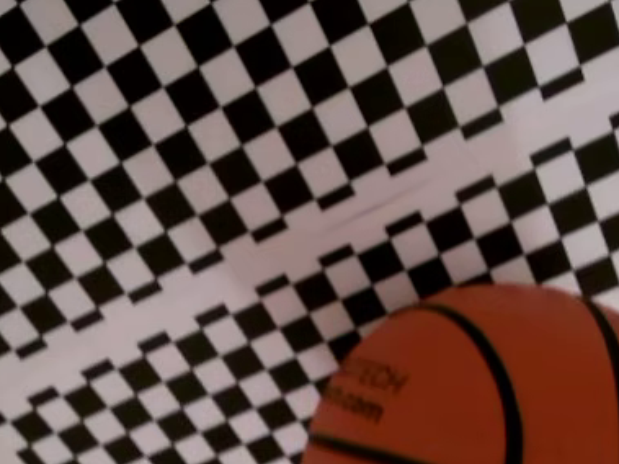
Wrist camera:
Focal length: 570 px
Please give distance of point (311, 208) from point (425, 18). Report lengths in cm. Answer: 3.7 cm
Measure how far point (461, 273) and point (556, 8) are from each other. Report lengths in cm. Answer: 4.8 cm
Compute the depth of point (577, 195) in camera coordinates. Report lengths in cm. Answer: 10.2 cm
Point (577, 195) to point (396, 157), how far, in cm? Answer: 3.4 cm
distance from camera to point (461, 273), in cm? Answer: 10.8 cm
